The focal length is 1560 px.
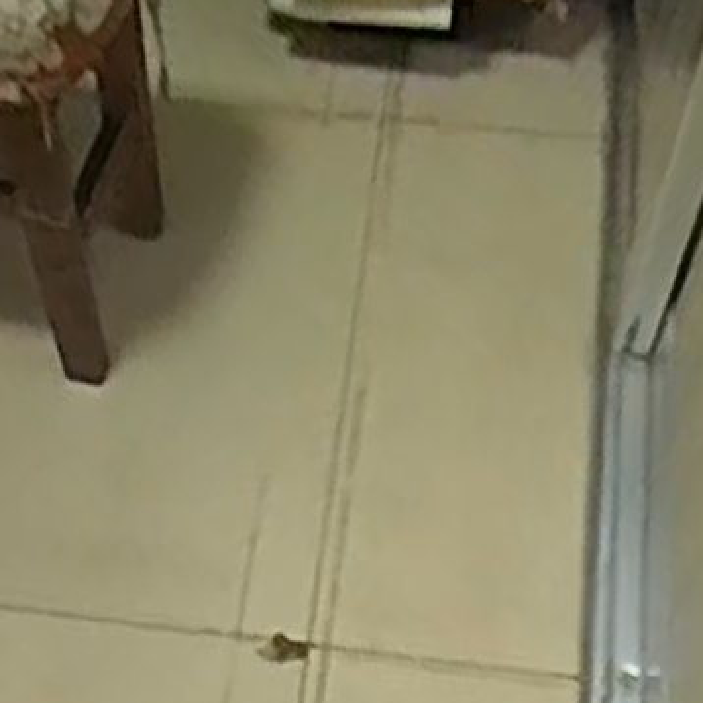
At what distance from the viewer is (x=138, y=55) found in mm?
1366

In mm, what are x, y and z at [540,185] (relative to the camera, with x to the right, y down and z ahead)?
(180, -157, 1551)

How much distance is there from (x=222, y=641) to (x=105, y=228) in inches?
17.79

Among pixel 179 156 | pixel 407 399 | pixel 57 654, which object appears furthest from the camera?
pixel 179 156

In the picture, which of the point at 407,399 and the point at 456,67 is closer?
the point at 407,399

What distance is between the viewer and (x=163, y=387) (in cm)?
148.4

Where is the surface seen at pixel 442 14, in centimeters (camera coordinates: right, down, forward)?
(8.7, -32.9, 159.4)

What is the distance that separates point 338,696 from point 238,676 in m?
0.08

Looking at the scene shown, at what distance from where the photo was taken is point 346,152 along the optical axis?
1649mm

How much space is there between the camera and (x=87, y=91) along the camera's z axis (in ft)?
4.50

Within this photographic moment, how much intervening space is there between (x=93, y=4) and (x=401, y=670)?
58.2 centimetres

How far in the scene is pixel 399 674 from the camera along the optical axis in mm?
1283

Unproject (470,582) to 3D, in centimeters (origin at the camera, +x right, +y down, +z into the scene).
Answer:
(10.1, 19.7, 133.1)

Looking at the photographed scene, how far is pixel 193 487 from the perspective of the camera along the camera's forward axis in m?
1.38

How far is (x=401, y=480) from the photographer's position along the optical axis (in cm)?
138.7

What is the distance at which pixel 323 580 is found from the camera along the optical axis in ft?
4.34

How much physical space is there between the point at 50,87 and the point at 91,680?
18.50 inches

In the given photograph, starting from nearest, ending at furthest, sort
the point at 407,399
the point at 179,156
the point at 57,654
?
the point at 57,654 < the point at 407,399 < the point at 179,156

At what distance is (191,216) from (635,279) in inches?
18.48

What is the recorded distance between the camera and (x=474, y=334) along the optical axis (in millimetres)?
1452

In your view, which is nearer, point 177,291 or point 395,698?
point 395,698

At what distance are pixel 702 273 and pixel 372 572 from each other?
1.205 ft

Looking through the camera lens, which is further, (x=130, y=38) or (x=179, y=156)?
(x=179, y=156)
